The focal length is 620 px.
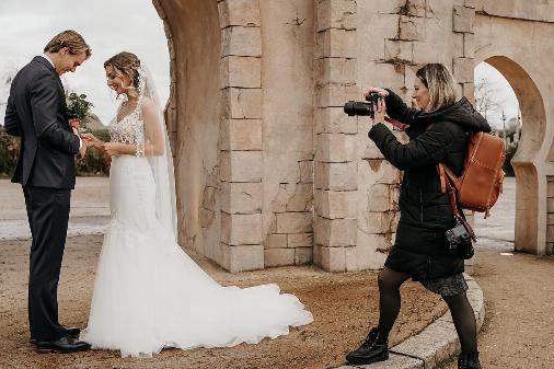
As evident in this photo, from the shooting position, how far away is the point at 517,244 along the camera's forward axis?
9923 millimetres

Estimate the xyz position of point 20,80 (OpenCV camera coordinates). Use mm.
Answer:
(-1700, -689, 4090)

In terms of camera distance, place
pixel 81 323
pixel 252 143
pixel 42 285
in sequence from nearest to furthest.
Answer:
pixel 42 285
pixel 81 323
pixel 252 143

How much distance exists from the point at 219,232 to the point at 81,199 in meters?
9.81

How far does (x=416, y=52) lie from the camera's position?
7.30m

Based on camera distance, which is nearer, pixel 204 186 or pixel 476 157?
pixel 476 157

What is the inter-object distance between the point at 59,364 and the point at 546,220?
797cm

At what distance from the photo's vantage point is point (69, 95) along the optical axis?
4.43 meters

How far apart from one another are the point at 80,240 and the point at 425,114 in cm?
708

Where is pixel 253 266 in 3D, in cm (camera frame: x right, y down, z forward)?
(-26, 92, 689)

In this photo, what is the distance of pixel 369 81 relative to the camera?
23.3 ft

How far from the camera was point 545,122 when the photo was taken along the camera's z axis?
375 inches

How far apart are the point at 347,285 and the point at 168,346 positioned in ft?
8.31

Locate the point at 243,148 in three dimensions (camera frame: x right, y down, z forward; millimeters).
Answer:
(-366, -396, 6770)

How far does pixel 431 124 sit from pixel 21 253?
642 cm

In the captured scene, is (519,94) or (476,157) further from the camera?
(519,94)

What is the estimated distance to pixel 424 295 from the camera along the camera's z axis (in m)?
5.92

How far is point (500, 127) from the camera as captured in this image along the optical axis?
46.0m

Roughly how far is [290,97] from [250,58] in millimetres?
671

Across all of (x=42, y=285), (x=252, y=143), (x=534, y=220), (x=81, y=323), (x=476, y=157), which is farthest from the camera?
(x=534, y=220)

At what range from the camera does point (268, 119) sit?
23.0 feet

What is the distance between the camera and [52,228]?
13.7ft

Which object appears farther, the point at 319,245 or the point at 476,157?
the point at 319,245
